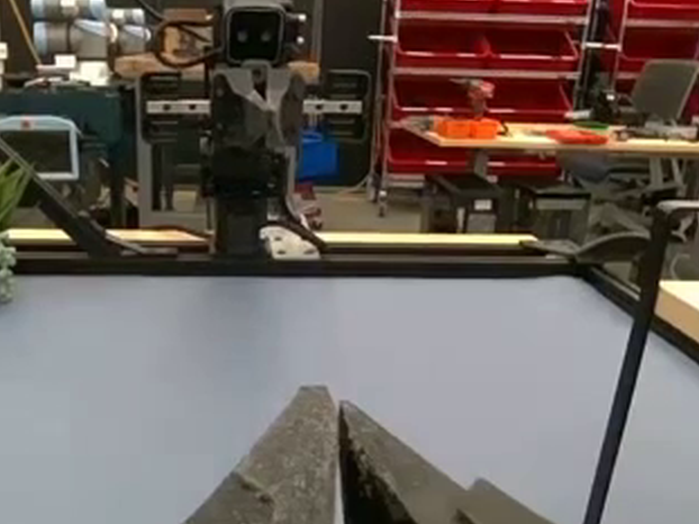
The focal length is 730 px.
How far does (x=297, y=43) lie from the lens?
1.978 ft

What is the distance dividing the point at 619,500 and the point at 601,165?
326.6 cm

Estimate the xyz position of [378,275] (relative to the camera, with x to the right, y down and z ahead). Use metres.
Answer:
(0.028, 0.015, 0.777)

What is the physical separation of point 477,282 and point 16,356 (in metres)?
0.46

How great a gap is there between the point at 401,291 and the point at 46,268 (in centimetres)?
36.1

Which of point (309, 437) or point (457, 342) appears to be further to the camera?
point (457, 342)

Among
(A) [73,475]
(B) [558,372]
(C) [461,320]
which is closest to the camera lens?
(A) [73,475]

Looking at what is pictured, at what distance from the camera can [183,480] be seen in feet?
1.31

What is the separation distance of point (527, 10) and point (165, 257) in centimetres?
410.5

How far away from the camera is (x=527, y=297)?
745mm

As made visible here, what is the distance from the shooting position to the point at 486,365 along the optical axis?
58.3cm

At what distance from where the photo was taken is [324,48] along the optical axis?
471.4cm

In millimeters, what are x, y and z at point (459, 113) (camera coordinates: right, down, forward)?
(542, -750, 3851)

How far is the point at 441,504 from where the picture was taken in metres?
0.07

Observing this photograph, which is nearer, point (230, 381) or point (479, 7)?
point (230, 381)

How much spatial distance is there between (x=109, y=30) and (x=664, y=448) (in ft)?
8.92

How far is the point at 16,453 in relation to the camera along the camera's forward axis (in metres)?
0.41

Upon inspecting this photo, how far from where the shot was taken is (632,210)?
3901 millimetres

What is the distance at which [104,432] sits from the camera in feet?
1.44

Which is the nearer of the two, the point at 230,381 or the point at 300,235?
the point at 230,381

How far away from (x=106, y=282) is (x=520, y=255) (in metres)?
0.45

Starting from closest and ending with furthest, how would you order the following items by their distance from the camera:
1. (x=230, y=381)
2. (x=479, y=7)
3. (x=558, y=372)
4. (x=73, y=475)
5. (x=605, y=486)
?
(x=605, y=486)
(x=73, y=475)
(x=230, y=381)
(x=558, y=372)
(x=479, y=7)

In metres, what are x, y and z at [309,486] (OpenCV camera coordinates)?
(-0.004, 0.022, 0.072)
